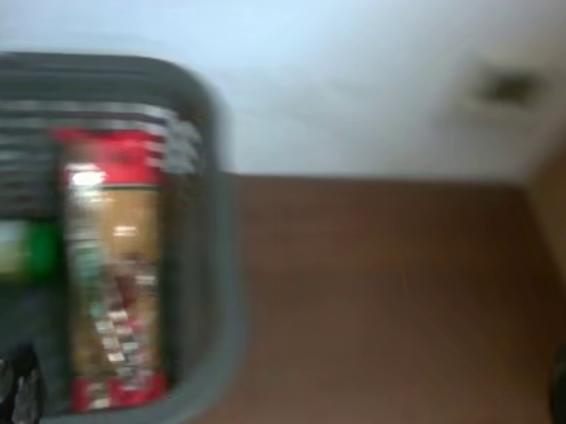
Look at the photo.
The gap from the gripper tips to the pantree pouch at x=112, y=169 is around 40.6 centimeters.
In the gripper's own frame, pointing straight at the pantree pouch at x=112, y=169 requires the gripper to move down.
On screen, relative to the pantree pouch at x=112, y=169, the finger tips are lower.
